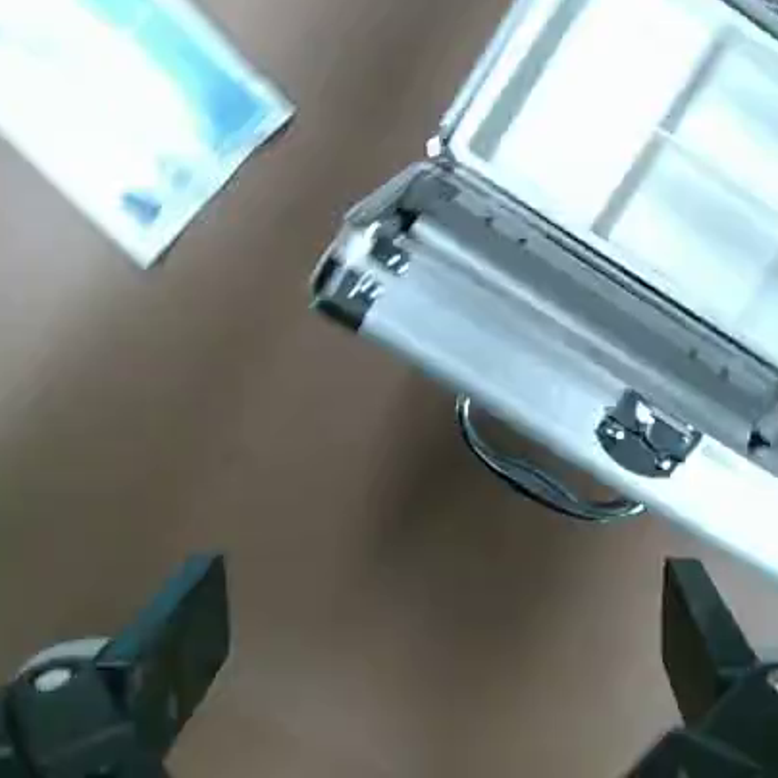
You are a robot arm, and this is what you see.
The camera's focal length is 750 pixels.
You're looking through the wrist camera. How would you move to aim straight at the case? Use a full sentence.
The planar move that aligns the end effector with the case is 0.105 m right and 0.087 m up.
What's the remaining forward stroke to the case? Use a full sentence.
To be level with the case, the gripper must still advance 0.293 m.
